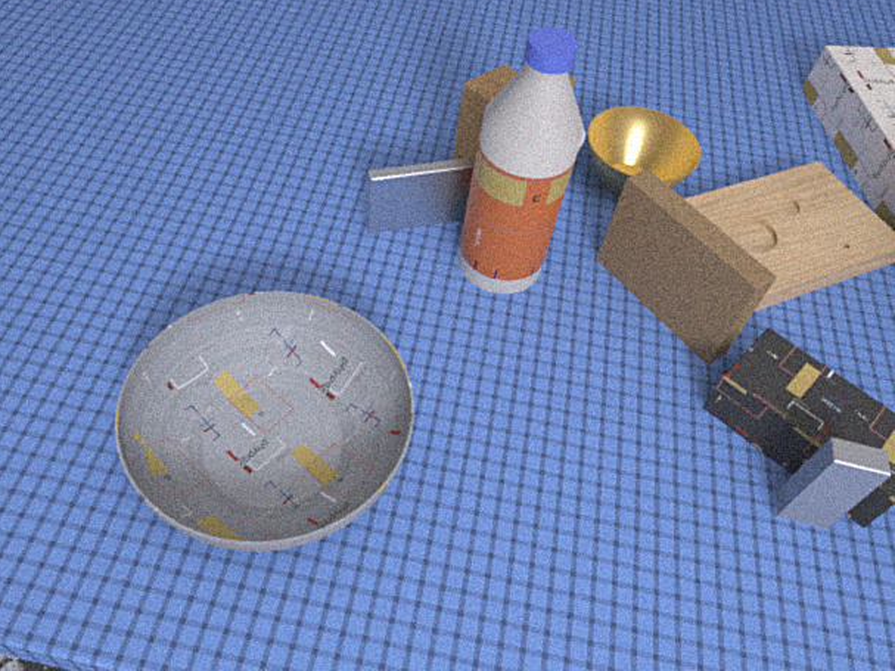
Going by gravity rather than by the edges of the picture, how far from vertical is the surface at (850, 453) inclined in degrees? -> 90°
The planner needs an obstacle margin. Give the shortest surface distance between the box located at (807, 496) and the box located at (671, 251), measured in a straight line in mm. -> 102 millimeters
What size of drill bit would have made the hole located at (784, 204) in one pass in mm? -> 27 millimeters
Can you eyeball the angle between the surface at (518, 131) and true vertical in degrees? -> 27°
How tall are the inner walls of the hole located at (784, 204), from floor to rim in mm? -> 4 millimeters
